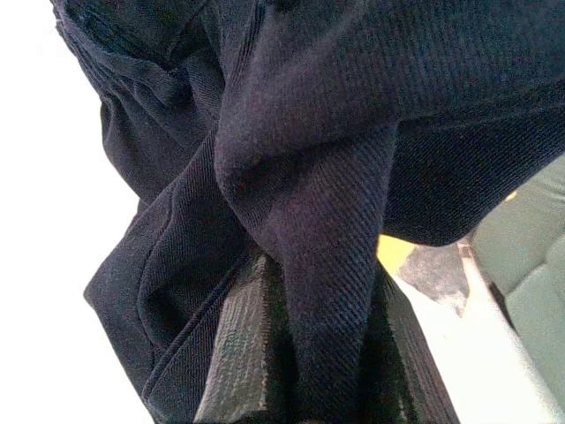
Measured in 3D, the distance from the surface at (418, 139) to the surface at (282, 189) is 0.030 meters.
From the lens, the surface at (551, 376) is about 0.754 meters away.
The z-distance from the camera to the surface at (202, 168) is 0.093 meters.
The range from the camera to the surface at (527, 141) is 0.071 meters.
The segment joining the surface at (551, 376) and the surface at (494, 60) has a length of 0.962 meters.
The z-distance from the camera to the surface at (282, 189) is 0.063 meters.
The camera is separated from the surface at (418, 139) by 0.071 meters.
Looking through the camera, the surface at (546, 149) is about 0.071 meters away.
